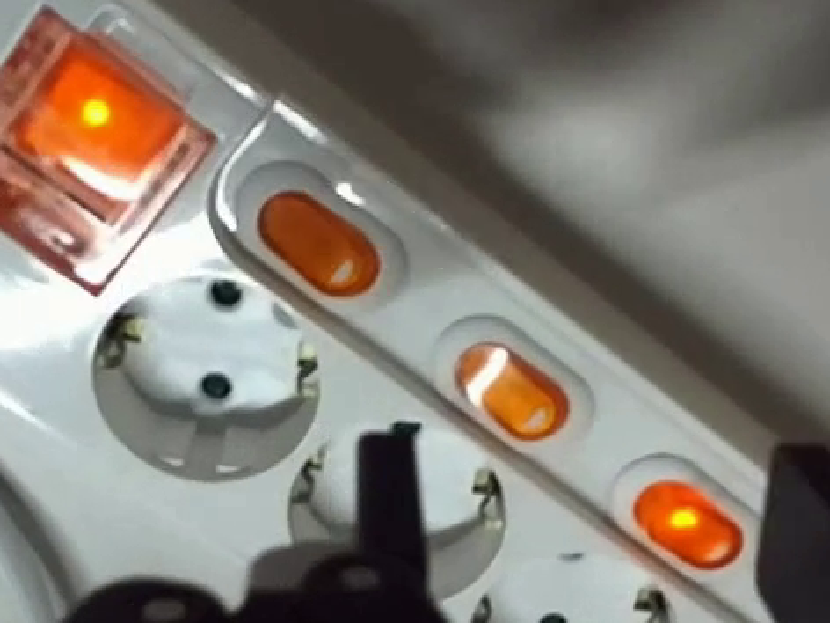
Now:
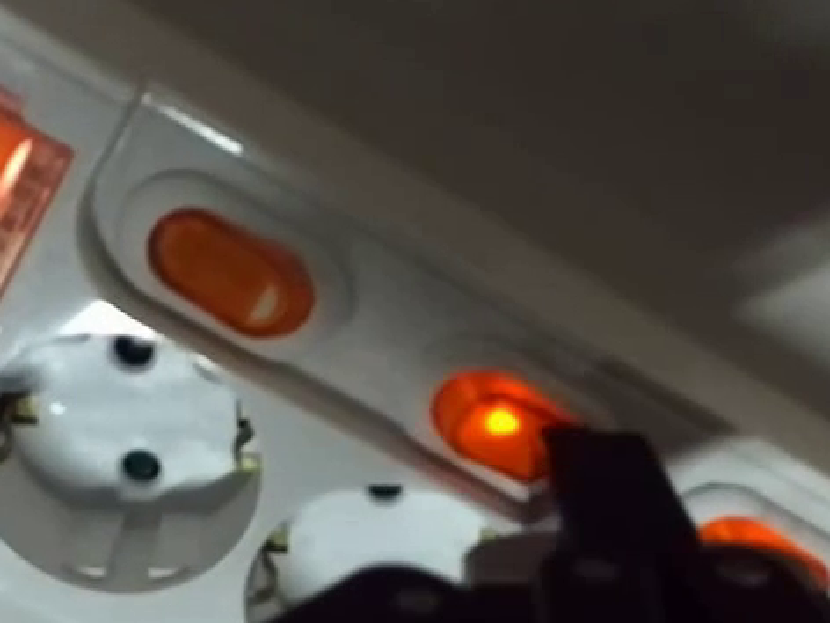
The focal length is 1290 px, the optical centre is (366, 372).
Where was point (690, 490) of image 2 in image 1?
[643, 457]
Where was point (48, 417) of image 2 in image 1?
[150, 338]
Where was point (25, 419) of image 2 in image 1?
[132, 337]
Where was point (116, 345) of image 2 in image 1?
[213, 288]
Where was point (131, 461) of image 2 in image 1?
[208, 382]
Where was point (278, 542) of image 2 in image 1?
[316, 461]
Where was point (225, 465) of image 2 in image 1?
[285, 392]
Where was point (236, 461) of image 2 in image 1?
[297, 390]
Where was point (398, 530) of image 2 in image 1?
hidden
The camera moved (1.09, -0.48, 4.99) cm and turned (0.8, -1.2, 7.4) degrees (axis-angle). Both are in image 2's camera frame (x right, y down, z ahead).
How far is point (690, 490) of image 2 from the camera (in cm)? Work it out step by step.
Same point in image 1: (643, 457)
Lens distortion: small
Without the rotation = (643, 457) rotated by (-0.8, 1.2, -7.4) degrees = (681, 437)
Disparity in y = 437 - 490 = -53 px
Pixels from centre = 437 - 372 = 65 px
Depth = (focal length · move down - pixels from centre · move ahead) / disparity = (1290 · (-0.48) - 65 · 4.99) / (-53) = (-619.2 - 324.35) / (-53) = -943.55 / (-53) = 17.8 cm
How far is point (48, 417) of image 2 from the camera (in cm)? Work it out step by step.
Same point in image 1: (150, 338)
Lens distortion: small
Without the rotation = (150, 338) rotated by (-0.8, 1.2, -7.4) degrees = (176, 382)
Disparity in x = 176 - 48 = 128 px
Pixels from centre = 176 - 366 = -190 px
Depth = (focal length · move right - pixels from centre · move ahead) / disparity = (1290 · 1.09 - (-190) · 4.99) / 128 = (1406.1 - (-948.1)) / 128 = 2354.2 / 128 = 18.4 cm
